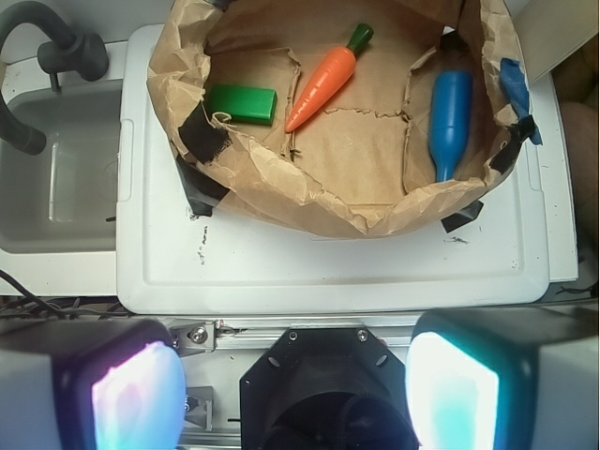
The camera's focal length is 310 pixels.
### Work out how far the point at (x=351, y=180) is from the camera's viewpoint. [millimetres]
285mm

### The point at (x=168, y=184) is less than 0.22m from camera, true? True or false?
False

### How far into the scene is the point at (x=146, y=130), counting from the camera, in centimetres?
29.4cm

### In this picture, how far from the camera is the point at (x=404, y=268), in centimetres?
27.6cm

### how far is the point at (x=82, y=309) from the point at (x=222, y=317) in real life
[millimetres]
145mm

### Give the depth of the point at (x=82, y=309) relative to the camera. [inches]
11.6in

